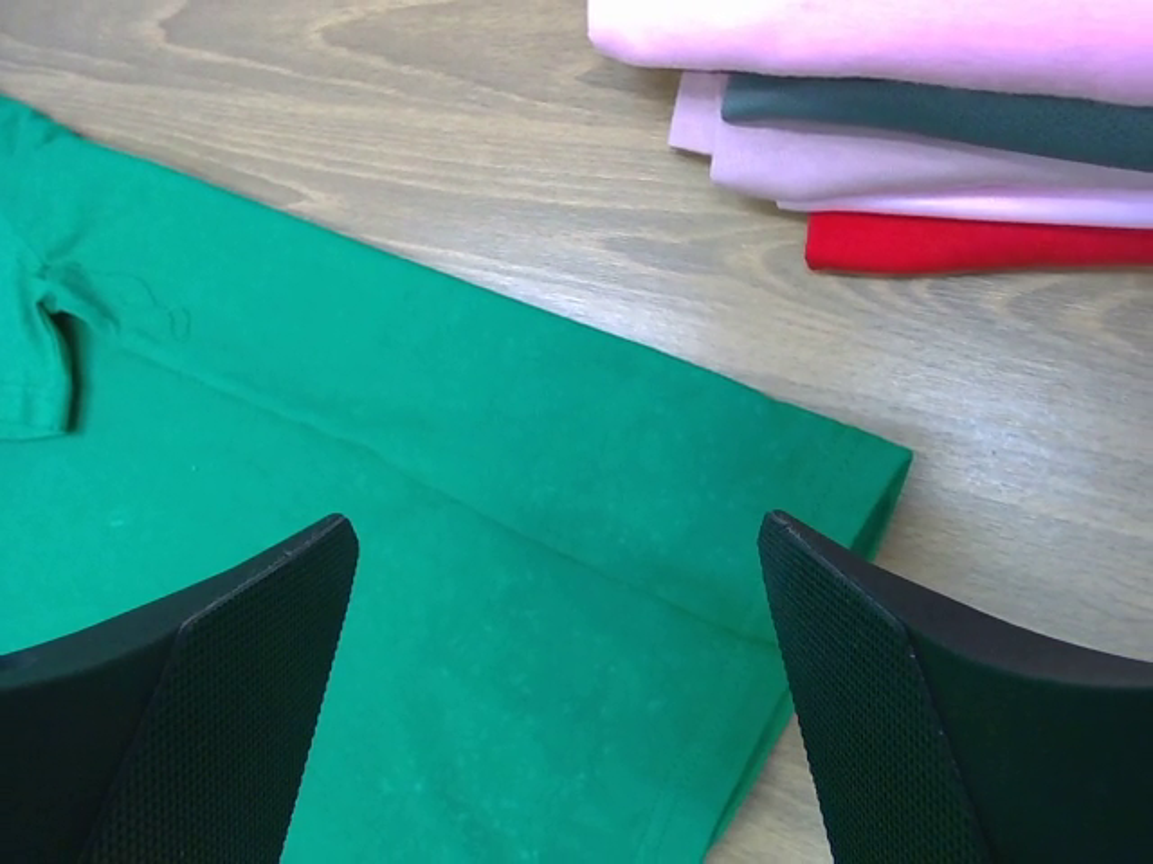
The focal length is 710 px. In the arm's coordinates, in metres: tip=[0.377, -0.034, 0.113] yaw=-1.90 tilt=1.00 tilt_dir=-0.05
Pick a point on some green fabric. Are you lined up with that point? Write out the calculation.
Green fabric: pixel (1078, 130)
Going straight down, the gripper lands at: (674, 513)
Gap right in the image ≈ 0.106 m
Gap up in the image ≈ 0.083 m
Image right, in the arm's axes = (cos(yaw), sin(yaw)) = (cos(-1.90), sin(-1.90)) = (-0.323, -0.946)
Image up, in the arm's axes = (-sin(yaw), cos(yaw)) = (0.946, -0.323)
Move = gap right × image right + gap up × image up = 0.106 × (-0.323, -0.946) + 0.083 × (0.946, -0.323) = (0.044, -0.127) m
Target = tip + move = (0.377, -0.034) + (0.044, -0.127) = (0.421, -0.161) m
Distance to move = √(0.044² + (-0.127)²) = 0.134 m
Lined up (within 0.02 m)? 0.134 ≥ 0.02, so no
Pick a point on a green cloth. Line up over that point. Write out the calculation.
Green cloth: pixel (229, 373)
Going straight down, the gripper lands at: (674, 513)
Gap right in the image ≈ -0.206 m
Gap up in the image ≈ 0.061 m
Image right, in the arm's axes = (cos(yaw), sin(yaw)) = (cos(-1.90), sin(-1.90)) = (-0.323, -0.946)
Image up, in the arm's axes = (-sin(yaw), cos(yaw)) = (0.946, -0.323)
Move = gap right × image right + gap up × image up = -0.206 × (-0.323, -0.946) + 0.061 × (0.946, -0.323) = (0.124, 0.175) m
Target = tip + move = (0.377, -0.034) + (0.124, 0.175) = (0.501, 0.141) m
Distance to move = √(0.124² + 0.175²) = 0.214 m
Lined up already (within 0.02 m)? 0.214 ≥ 0.02, so no
